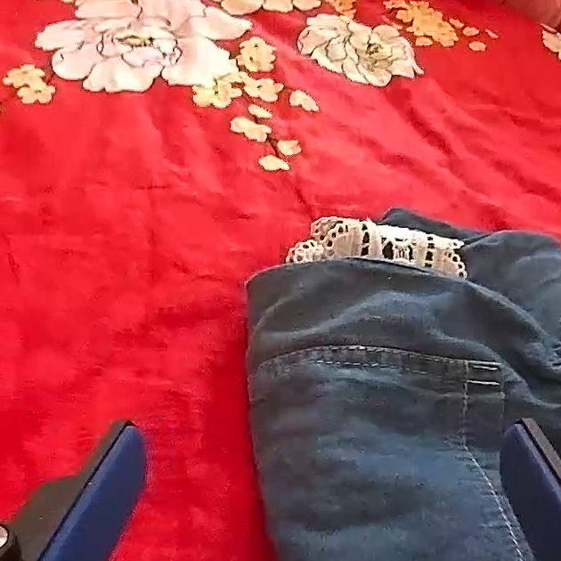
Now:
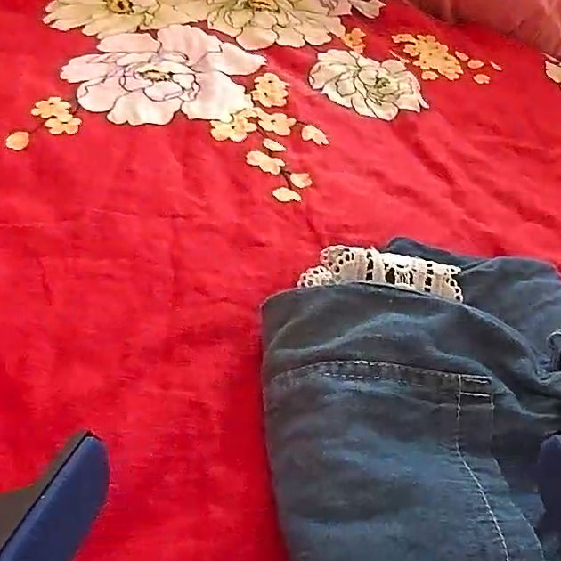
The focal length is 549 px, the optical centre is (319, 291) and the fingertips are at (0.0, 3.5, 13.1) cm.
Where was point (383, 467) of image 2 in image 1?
[383, 466]
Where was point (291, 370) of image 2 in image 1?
[280, 356]
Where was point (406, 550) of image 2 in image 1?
[411, 560]
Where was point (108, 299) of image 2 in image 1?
[80, 279]
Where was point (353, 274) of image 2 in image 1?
[348, 249]
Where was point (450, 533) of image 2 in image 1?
[459, 541]
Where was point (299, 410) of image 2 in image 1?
[288, 402]
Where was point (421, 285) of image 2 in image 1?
[421, 260]
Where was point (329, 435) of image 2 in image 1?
[323, 431]
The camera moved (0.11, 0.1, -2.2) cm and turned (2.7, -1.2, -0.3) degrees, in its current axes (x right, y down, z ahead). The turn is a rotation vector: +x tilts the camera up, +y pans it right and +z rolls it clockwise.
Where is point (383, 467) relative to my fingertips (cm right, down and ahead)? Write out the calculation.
Match in image 1: (383, 466)
Lens distortion: small
Corrected for the turn = (383, 466) rotated by (-2.7, 1.2, 0.3) degrees = (395, 496)
Shift in y = 496 − 467 = 29 px
Pixels from centre = 496 − 291 = 205 px
Depth = (focal length × move down − pixels from centre × move ahead) / shift = (549 × 0.1 − 205 × (-2.2)) / 29 = (54.9 − (-451)) / 29 = 505.9 / 29 = 17.4 cm
Right of the camera ≈ 2.1 cm
Down from the camera ≈ 5.8 cm
Offset = (right, down, depth) − fingertips = (2.1, 5.8, 17.4) − (0.0, 3.5, 13.1) = (2.1, 2.3, 4.3) cm
Between the fingers? no
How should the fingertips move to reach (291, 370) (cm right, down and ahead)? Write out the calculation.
Match in image 1: (280, 356)
Lens distortion: small
Corrected for the turn = (280, 356) rotated by (-2.7, 1.2, 0.3) degrees = (291, 382)
Shift in y = 382 − 370 = 12 px
Pixels from centre = 382 − 291 = 91 px
Depth = (focal length × move down − pixels from centre × move ahead) / shift = (549 × 0.1 − 91 × (-2.2)) / 12 = (54.9 − (-200.2)) / 12 = 255.1 / 12 = 21.3 cm
Right of the camera = (x − centre x) × depth / focal length = (291 − 319) × 21.3 / 549 = -1.1 cm
Down from the camera = (y − centre y) × depth / focal length = (370 − 291) × 21.3 / 549 = 3.1 cm
Offset = (right, down, depth) − fingertips = (-1.1, 3.1, 21.3) − (0.0, 3.5, 13.1) = (-1.1, -0.4, 8.2) cm
Between the fingers? no
